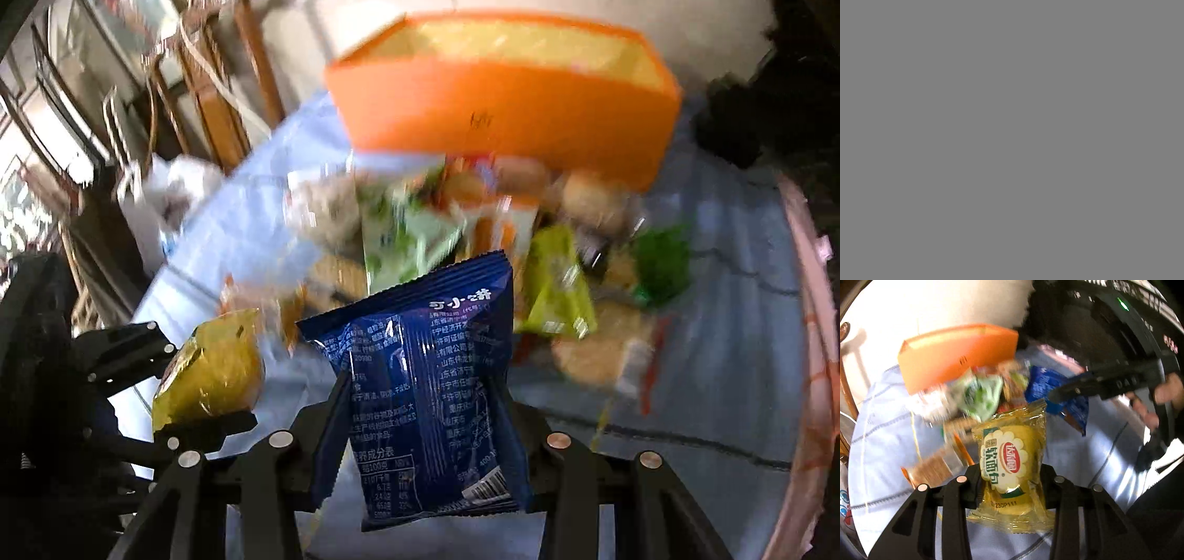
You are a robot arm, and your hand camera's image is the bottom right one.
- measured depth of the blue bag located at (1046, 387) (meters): 0.136
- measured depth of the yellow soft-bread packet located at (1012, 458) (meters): 0.077
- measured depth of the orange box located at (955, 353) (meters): 0.261
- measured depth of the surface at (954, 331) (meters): 0.376
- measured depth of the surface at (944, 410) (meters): 0.176
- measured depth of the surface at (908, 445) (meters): 0.179
